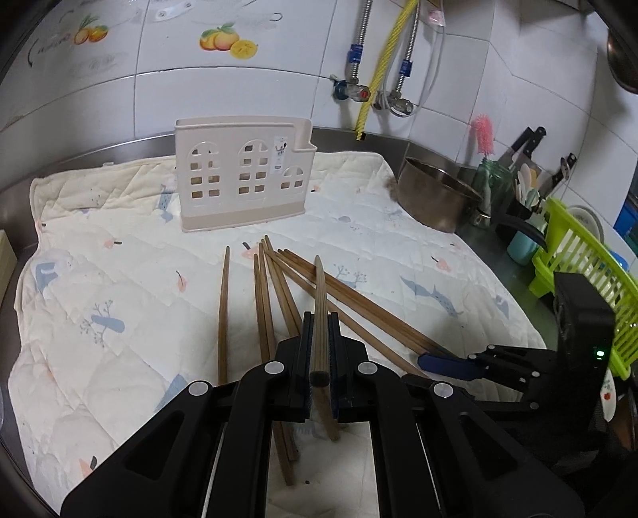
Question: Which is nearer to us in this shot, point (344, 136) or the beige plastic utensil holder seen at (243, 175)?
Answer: the beige plastic utensil holder seen at (243, 175)

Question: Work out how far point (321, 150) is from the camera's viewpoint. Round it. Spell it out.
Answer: forty-seven centimetres

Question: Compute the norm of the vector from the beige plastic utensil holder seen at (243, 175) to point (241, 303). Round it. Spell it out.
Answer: sixteen centimetres

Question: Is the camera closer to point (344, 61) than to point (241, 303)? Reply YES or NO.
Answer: NO

